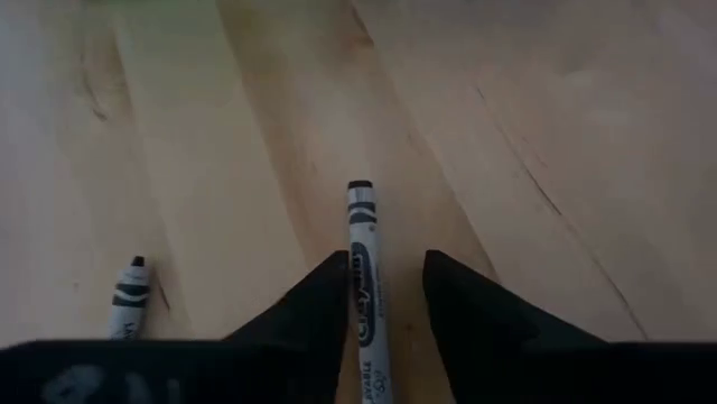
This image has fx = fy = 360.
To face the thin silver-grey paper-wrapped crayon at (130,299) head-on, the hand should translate 7.5 cm to the left and 0.4 cm down.
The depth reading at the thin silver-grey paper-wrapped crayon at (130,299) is 10.1 cm.
